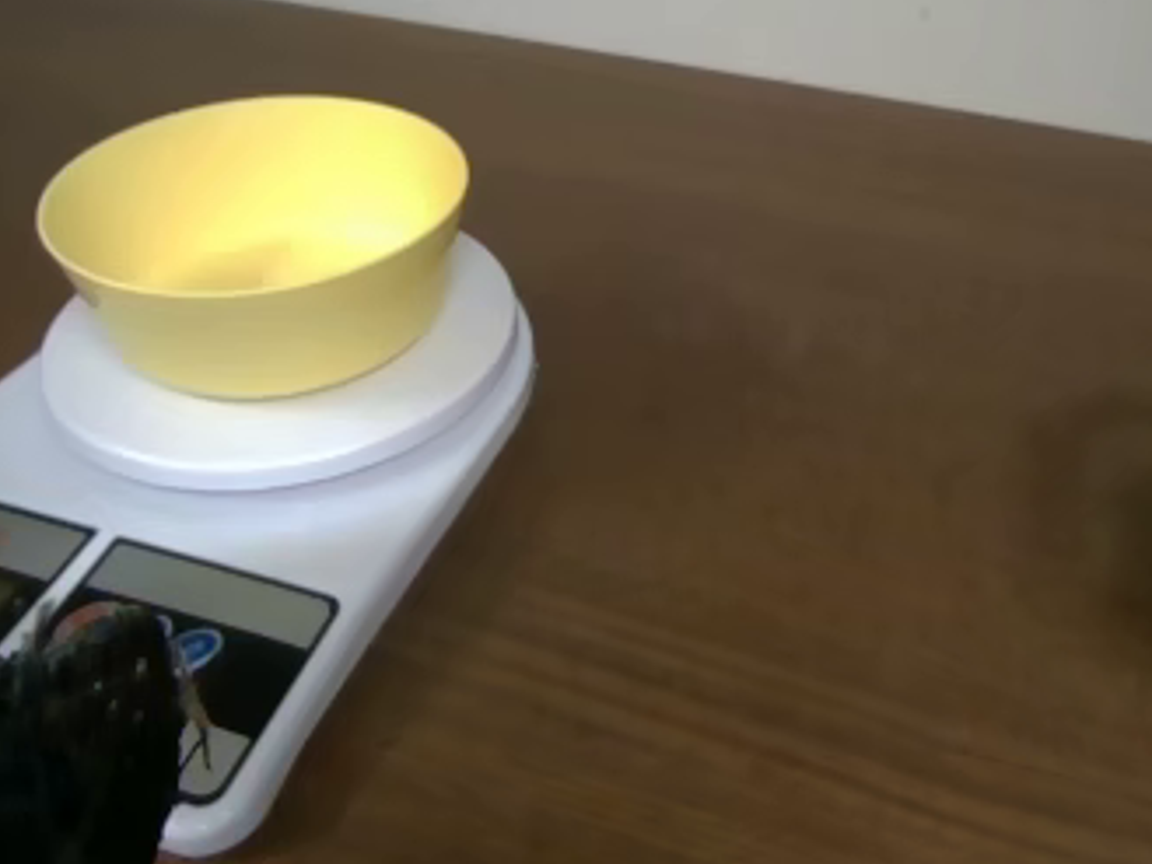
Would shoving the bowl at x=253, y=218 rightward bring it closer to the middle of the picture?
yes
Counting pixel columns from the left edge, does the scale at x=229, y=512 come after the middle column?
no
